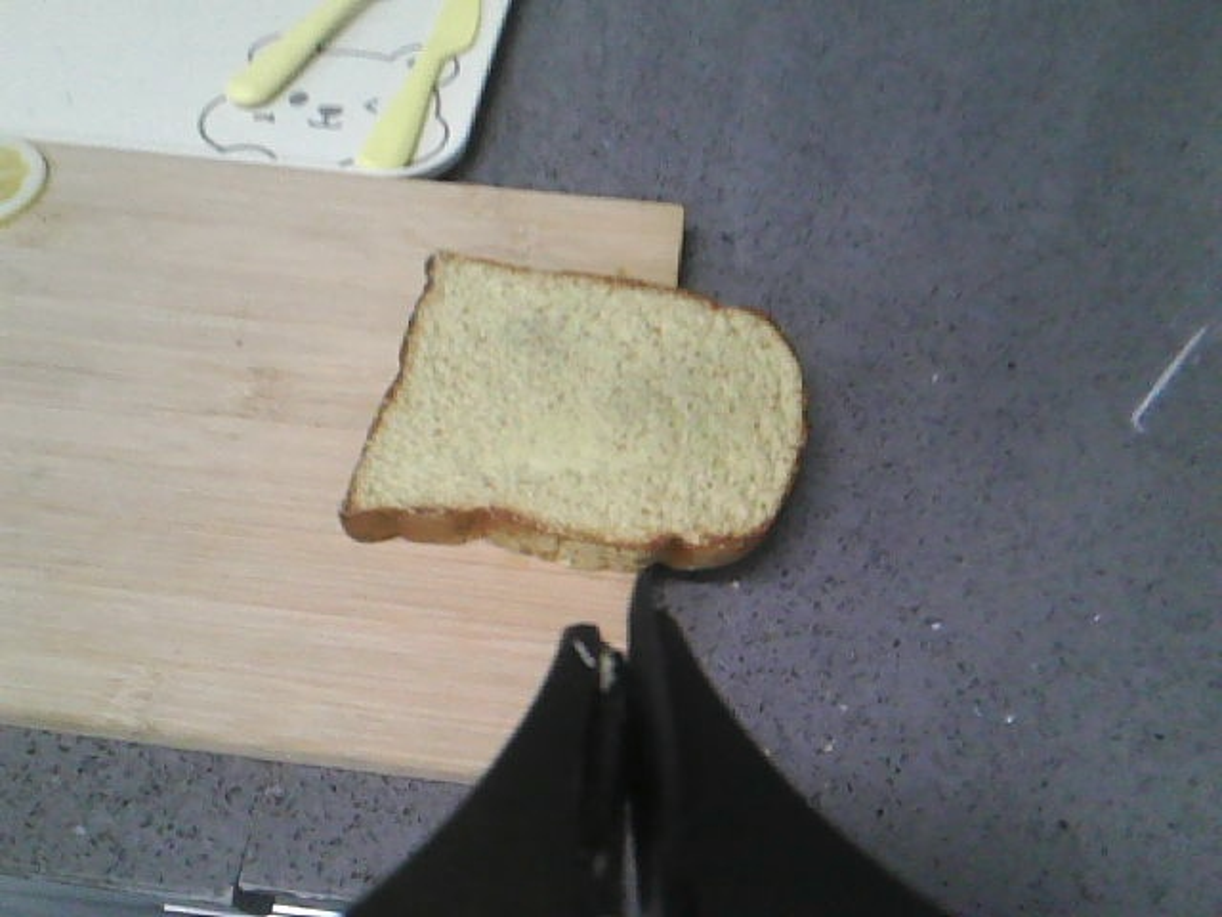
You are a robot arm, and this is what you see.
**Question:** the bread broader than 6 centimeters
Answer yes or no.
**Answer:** Yes.

